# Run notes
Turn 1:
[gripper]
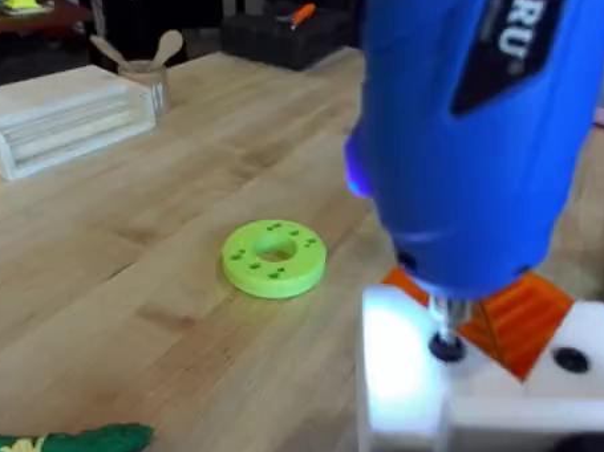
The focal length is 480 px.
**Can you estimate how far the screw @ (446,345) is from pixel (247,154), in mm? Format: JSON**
{"result_mm": 515}

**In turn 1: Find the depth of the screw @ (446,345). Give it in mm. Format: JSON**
{"result_mm": 115}

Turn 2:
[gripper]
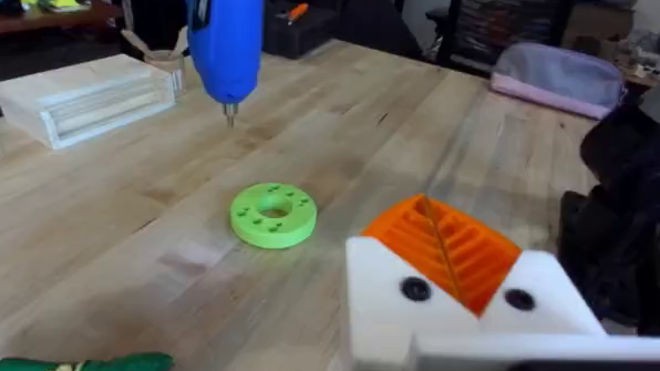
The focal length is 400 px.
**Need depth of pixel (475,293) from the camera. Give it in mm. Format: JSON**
{"result_mm": 122}

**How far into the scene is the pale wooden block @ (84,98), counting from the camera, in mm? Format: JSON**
{"result_mm": 530}

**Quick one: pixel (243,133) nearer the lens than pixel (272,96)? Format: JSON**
{"result": true}

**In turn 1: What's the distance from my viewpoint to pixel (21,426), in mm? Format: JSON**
{"result_mm": 307}

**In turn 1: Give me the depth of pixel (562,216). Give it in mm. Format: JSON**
{"result_mm": 535}

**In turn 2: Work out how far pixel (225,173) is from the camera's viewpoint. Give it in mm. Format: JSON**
{"result_mm": 498}

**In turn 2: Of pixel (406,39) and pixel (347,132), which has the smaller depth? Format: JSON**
{"result": "pixel (347,132)"}

